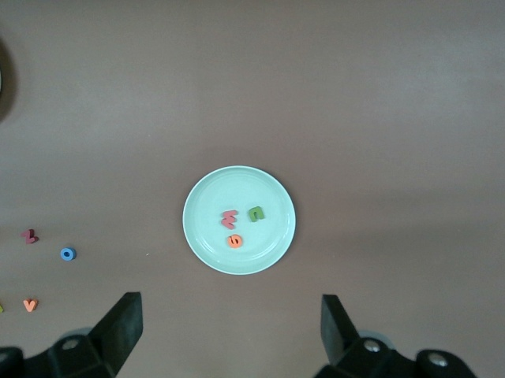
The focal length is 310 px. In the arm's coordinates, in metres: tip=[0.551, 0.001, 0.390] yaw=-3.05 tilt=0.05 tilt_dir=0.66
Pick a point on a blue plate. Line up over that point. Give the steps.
Blue plate: at (263, 222)
Spot straight below the gripper: (255, 192)
Offset right in the image ~ 0.014 m
Offset up in the image ~ -0.056 m
Image right, in the arm's axes = (cos(yaw), sin(yaw)) = (cos(-3.05), sin(-3.05)) = (-0.996, -0.091)
Image up, in the arm's axes = (-sin(yaw), cos(yaw)) = (0.091, -0.996)
Move = offset right * image right + offset up * image up = 0.014 * (-0.996, -0.091) + (-0.056) * (0.091, -0.996) = (-0.019, 0.055) m
New position = tip + move = (0.551, 0.001) + (-0.019, 0.055) = (0.532, 0.056) m
Length of the move = sqrt((-0.019)**2 + 0.055**2) = 0.058 m
Lined up to begin with (within 0.02 m)? 0.058 >= 0.02, so no
